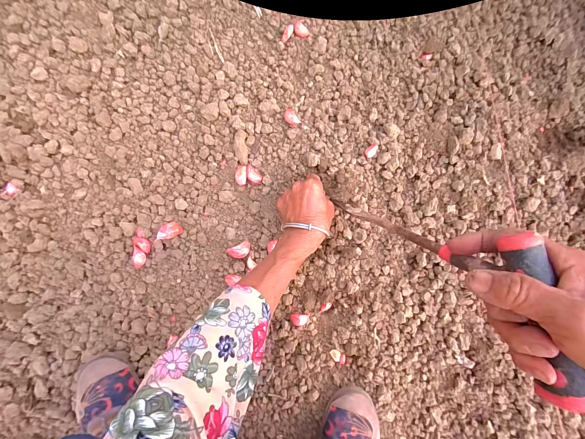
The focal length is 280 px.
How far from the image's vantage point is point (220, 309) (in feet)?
0.922

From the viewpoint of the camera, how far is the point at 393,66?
0.493 metres

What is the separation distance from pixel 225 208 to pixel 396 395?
0.413 metres

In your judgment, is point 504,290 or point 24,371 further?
point 24,371

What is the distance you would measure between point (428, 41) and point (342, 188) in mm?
303

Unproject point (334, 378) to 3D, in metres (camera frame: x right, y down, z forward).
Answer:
(0.069, 0.258, 0.461)

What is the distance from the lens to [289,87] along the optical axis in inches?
18.80

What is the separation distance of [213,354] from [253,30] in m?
0.498

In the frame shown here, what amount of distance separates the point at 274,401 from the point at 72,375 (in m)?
0.321

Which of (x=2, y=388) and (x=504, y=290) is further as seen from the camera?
(x=2, y=388)

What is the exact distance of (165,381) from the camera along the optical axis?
0.217 meters

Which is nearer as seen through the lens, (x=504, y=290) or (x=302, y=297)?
(x=504, y=290)

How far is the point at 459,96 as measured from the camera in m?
0.487

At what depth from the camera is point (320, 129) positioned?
0.472 m

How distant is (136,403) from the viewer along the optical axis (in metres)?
0.211

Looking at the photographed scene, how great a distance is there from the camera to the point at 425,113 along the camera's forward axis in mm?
485

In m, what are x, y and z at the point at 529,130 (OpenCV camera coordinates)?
(0.409, -0.153, 0.491)

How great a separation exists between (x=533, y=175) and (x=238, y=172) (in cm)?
49.5

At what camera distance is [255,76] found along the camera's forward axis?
0.479 m

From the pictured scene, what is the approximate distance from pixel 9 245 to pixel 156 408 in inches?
17.04

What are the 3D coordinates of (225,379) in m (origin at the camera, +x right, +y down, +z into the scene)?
(-0.059, 0.142, 0.252)
